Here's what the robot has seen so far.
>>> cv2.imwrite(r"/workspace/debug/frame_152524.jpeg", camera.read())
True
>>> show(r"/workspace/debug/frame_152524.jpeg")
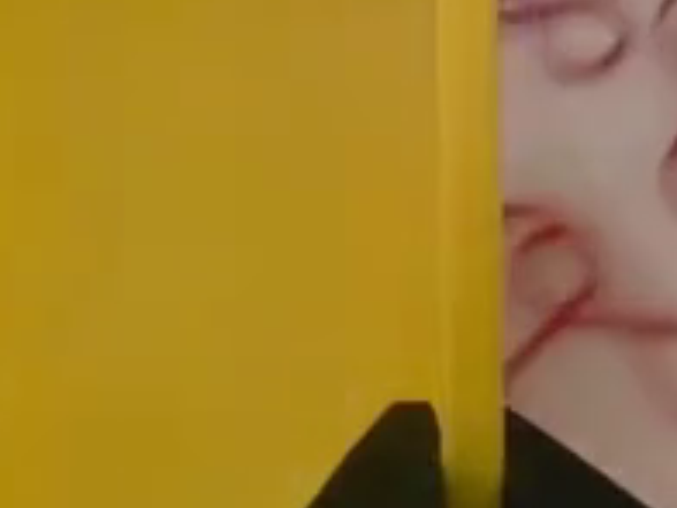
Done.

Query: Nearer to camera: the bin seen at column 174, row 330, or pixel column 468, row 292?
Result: pixel column 468, row 292
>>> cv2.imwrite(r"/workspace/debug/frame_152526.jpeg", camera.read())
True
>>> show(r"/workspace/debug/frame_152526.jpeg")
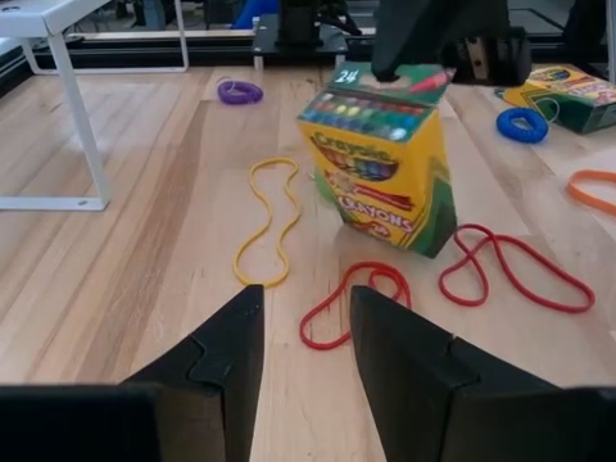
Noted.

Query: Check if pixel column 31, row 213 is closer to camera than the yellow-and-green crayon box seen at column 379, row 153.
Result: No
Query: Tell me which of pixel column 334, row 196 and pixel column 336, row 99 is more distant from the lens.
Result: pixel column 334, row 196
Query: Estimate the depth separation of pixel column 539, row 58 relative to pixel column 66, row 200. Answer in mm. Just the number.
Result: 269
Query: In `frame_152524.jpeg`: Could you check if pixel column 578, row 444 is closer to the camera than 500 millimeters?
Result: Yes
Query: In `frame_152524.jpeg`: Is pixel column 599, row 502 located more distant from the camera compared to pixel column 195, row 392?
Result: No
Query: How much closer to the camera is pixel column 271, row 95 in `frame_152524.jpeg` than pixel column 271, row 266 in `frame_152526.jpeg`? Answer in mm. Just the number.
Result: 104
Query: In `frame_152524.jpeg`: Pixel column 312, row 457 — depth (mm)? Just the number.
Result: 153
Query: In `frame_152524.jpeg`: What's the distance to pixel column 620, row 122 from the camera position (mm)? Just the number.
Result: 276
